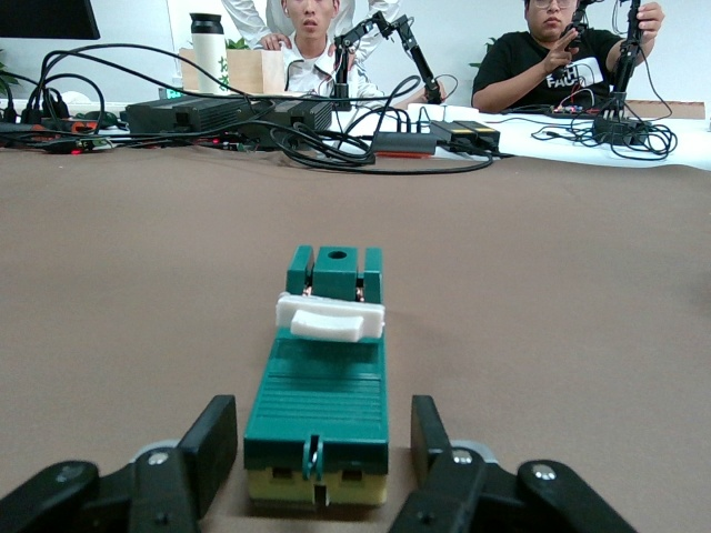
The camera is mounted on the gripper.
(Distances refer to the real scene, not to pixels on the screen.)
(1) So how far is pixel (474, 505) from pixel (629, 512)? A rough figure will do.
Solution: Around 8 cm.
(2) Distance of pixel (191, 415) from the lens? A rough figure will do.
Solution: Around 17 cm.
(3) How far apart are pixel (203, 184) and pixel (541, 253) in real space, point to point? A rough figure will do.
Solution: Around 35 cm.
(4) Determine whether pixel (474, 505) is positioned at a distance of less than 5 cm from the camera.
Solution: No.
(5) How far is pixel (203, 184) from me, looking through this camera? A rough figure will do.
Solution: Around 47 cm.
